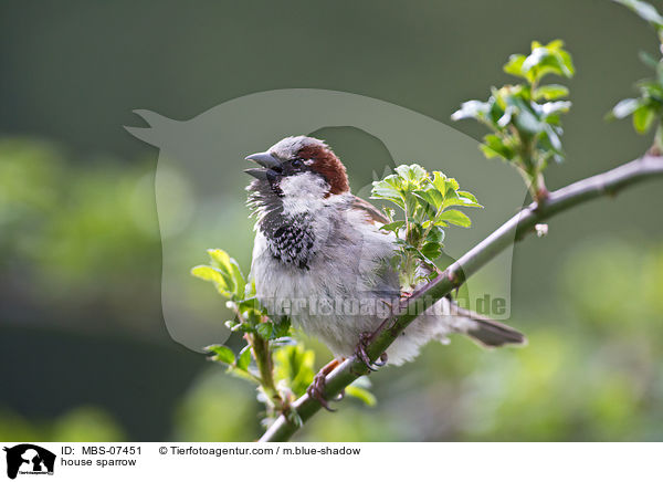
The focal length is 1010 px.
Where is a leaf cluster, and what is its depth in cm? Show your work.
Pixel: (262, 342)
Endpoints: (207, 251), (295, 421)
Span in pixels = sqrt((295 - 207)^2 + (421 - 251)^2) = 191 px
Real span: about 5.5 cm
Depth = focal length * real span / span in pixels = 1010 * 5.5 / 191 = 29.1 cm
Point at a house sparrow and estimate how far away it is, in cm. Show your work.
Pixel: (336, 260)
Endpoints: (248, 158), (420, 346)
Span in pixels = sqrt((420 - 248)^2 + (346 - 158)^2) = 255 px
Real span: about 8.3 cm
Depth = focal length * real span / span in pixels = 1010 * 8.3 / 255 = 32.9 cm
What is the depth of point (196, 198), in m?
0.441
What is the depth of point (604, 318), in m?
0.439
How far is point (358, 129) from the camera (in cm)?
32.6
